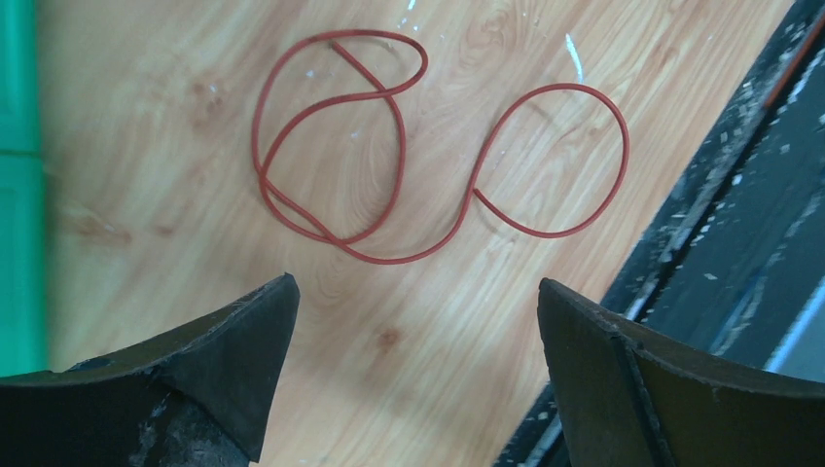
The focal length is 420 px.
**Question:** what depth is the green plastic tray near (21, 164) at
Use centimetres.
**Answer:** 18.1 centimetres

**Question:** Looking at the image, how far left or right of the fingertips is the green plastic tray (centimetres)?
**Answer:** left by 17.2 centimetres

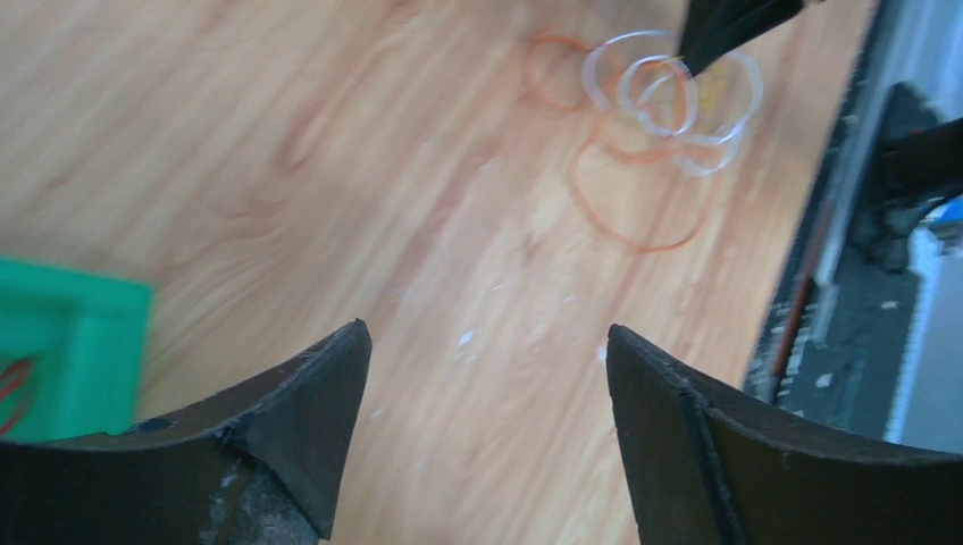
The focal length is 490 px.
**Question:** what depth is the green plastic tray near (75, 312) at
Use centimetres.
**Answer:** 21.4 centimetres

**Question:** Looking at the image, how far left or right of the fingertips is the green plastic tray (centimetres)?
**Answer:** left by 18.2 centimetres

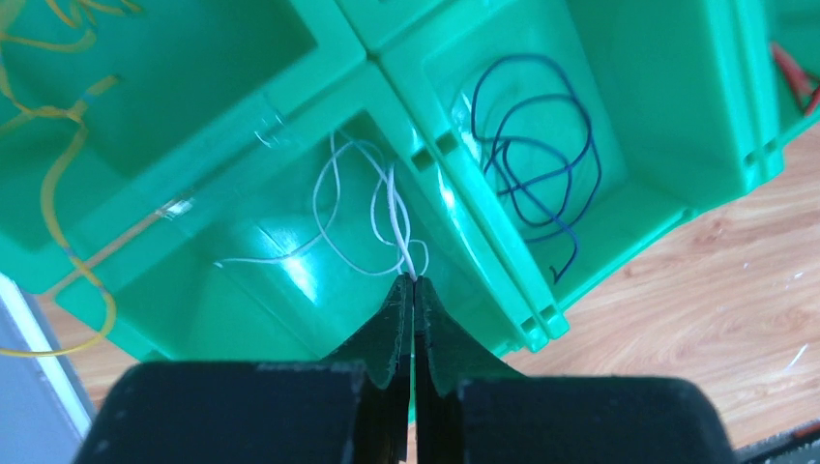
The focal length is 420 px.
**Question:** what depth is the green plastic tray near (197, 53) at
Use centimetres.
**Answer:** 17.4 centimetres

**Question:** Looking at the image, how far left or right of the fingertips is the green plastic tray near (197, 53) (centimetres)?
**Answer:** left by 9.1 centimetres

